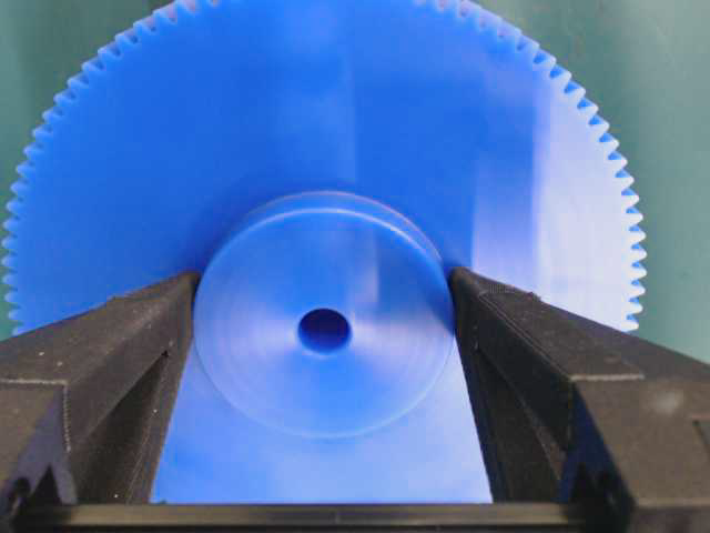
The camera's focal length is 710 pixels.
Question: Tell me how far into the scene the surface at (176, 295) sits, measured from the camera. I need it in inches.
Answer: Roughly 5.7 inches.

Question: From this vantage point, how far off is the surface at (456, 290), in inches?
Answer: Roughly 5.9 inches.

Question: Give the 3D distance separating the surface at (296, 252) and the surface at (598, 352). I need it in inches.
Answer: Roughly 2.7 inches.

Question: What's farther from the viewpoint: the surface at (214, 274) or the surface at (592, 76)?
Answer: The surface at (592, 76).

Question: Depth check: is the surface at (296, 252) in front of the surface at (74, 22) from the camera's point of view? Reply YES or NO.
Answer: YES.

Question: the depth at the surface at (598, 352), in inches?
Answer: Roughly 4.1 inches.

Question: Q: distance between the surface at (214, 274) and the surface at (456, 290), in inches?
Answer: Roughly 2.1 inches.

